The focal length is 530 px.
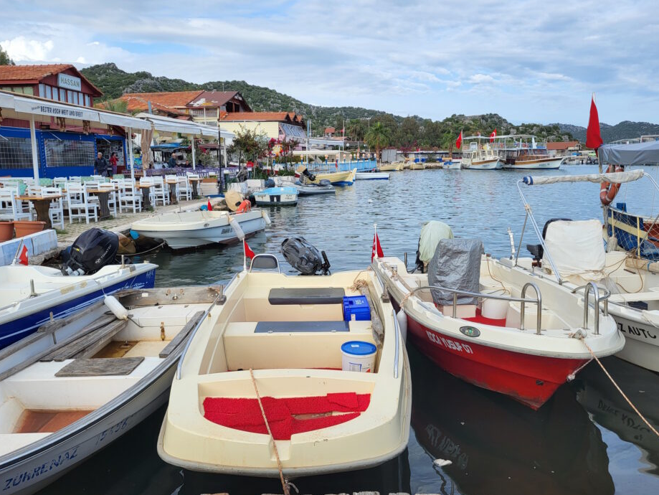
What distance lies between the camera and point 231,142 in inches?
1325

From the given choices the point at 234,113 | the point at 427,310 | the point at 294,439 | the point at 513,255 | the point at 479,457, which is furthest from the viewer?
the point at 234,113

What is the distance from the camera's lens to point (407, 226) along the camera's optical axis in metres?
23.7

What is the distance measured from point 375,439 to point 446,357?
308 cm

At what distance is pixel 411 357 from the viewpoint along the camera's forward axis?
25.8ft

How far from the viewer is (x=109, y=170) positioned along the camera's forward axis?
83.7 feet

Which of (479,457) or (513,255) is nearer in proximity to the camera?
(479,457)

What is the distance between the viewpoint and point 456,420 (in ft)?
19.9

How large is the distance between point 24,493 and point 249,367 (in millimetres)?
2229

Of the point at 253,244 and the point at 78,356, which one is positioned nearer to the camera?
the point at 78,356

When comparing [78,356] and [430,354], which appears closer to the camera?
[78,356]

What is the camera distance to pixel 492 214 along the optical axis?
27.8 metres

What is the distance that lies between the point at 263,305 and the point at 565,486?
13.2ft

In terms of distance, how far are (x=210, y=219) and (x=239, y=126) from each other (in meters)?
41.3

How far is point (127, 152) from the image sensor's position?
28825 millimetres

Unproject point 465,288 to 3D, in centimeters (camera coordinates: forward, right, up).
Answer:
(700, 180, -54)

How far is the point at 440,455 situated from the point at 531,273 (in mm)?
3771

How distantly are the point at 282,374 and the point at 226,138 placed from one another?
28.8 m

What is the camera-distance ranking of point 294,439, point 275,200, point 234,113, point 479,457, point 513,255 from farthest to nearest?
point 234,113
point 275,200
point 513,255
point 479,457
point 294,439

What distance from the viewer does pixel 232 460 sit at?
3.68 m

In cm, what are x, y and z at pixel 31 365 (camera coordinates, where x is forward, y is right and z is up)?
(538, -303, -120)

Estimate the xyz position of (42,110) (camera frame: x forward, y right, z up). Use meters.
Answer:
(12.93, -6.98, 3.33)

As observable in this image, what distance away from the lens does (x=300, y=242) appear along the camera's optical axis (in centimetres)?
968
